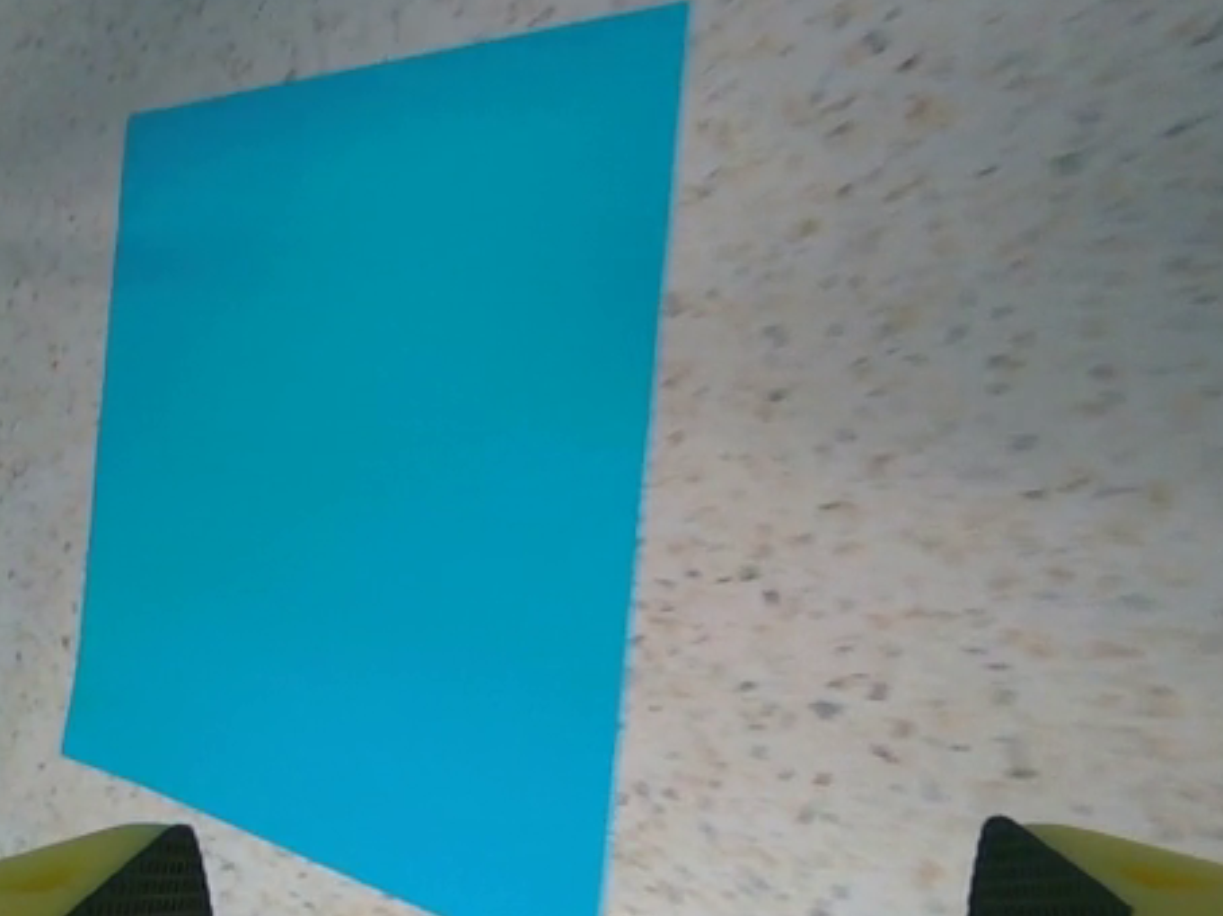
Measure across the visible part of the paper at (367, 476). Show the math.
Real size ≈ 18.8 cm
Opposite edges: (330, 865), (408, 61)
Size in the image = √((408 - 330)² + (865 - 61)²) = 808 px
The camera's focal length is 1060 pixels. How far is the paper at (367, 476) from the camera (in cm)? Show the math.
Distance from the camera = focal length × real size / size in the image = 1060 × 18.8 / 808 = 24.7 cm
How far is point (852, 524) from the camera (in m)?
0.178
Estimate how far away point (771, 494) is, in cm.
18.7
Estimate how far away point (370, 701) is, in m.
0.241
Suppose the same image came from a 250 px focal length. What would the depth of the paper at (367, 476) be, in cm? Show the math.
Distance from the camera = focal length × real size / size in the image = 250 × 18.8 / 808 = 5.8 cm
